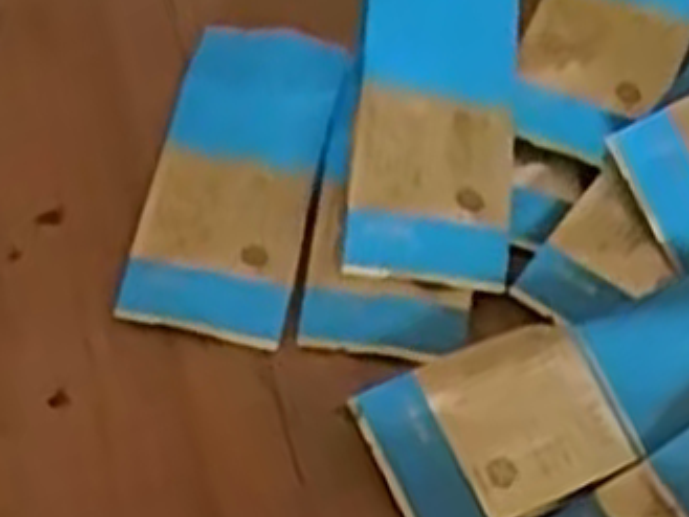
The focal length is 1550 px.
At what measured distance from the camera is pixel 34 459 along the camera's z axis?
46.4 cm

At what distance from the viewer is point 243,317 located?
0.503 m

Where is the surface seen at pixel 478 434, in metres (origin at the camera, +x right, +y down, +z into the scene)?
(0.039, 0.052, 0.458)

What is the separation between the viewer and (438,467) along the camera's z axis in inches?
18.00

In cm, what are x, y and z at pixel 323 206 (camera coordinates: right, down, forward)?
(-0.7, -1.7, 52.9)

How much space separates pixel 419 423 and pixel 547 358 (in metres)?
0.042

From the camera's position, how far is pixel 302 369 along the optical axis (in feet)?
1.640

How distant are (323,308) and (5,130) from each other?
0.141m

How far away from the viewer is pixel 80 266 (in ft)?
1.701

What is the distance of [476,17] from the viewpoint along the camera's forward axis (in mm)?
563

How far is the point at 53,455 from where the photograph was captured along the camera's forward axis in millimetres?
467

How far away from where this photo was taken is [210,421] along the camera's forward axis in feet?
1.584

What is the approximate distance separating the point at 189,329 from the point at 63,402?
0.049 metres

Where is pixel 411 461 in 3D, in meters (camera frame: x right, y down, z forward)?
(0.020, 0.060, 0.459)

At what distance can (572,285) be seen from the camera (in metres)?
0.518

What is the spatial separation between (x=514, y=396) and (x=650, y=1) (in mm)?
197
